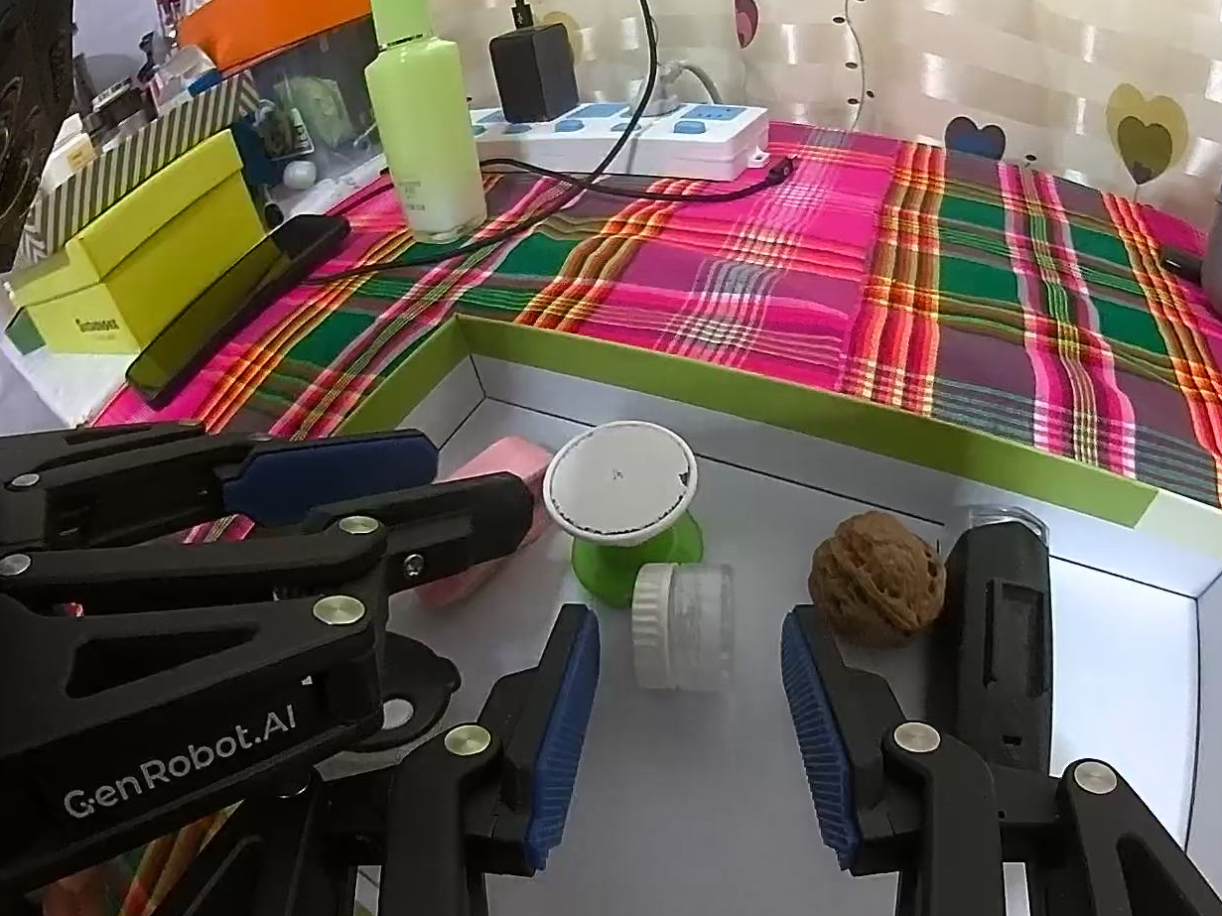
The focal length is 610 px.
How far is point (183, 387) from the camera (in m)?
0.23
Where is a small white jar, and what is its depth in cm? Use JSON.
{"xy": [684, 625], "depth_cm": 11.5}
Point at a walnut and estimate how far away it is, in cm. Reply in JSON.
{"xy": [877, 581], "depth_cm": 11.9}
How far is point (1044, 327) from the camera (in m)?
0.21
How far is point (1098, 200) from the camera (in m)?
0.30
